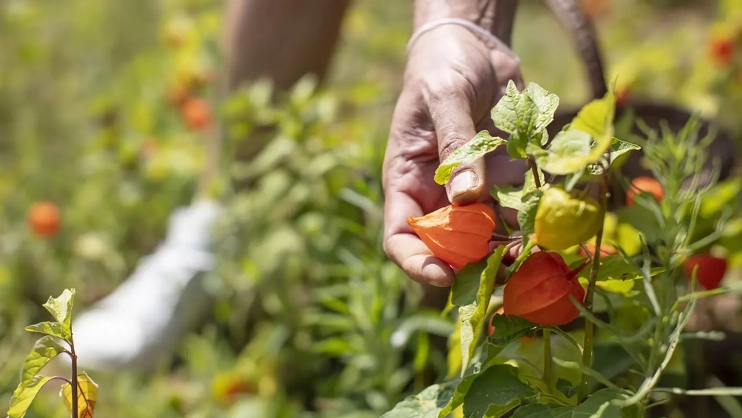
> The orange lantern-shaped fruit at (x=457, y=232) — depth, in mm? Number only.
614
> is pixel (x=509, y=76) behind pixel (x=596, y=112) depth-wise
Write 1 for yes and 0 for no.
1
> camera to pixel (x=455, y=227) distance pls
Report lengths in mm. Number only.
613
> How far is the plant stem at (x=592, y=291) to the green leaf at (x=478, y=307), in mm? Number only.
70
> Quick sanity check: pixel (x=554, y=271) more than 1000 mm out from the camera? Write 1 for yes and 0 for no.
0
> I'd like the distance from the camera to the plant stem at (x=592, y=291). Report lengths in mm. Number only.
611
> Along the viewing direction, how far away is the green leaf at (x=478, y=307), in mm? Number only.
588
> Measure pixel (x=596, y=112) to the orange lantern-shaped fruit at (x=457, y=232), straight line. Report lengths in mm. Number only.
113
